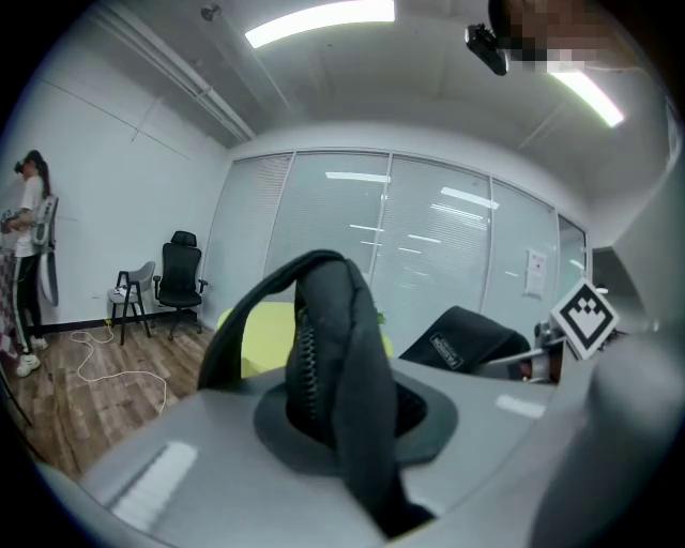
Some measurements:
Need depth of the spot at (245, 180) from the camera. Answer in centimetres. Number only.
176.3
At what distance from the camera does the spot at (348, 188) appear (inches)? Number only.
59.2
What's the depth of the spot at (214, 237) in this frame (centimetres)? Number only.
181.5
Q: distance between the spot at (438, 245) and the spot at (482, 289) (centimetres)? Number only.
60.4
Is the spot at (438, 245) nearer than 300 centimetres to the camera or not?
yes
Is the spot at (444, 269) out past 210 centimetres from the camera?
no
